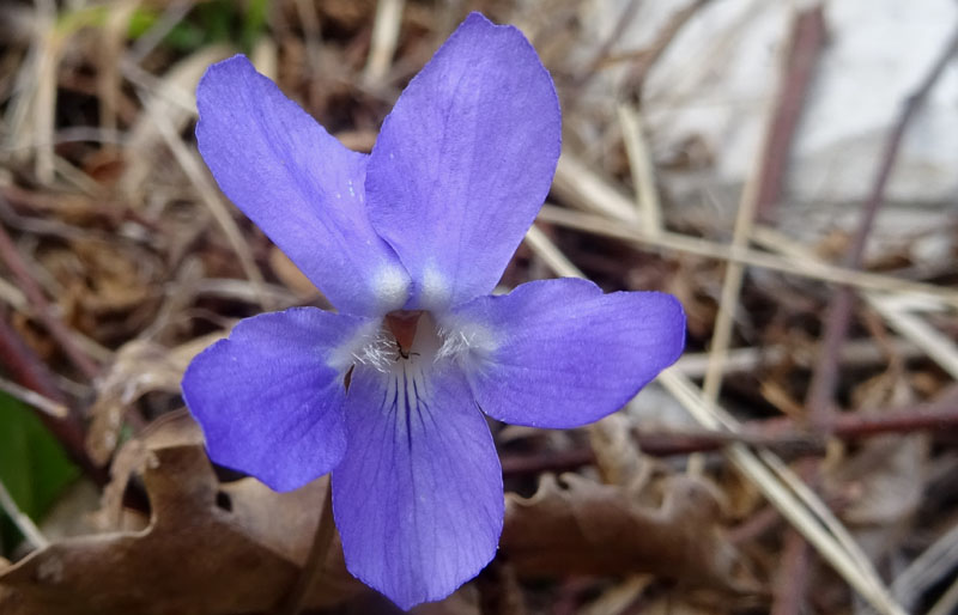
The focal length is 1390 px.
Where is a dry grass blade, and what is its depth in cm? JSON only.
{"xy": [208, 196], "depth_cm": 8.4}
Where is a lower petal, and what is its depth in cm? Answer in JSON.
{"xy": [417, 483], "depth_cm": 5.1}
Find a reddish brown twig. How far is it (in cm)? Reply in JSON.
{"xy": [789, 105], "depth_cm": 9.3}
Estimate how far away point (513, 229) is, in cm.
5.1
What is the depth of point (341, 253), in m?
0.051
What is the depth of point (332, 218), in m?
0.051
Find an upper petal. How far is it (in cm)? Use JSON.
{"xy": [465, 162], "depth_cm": 5.0}
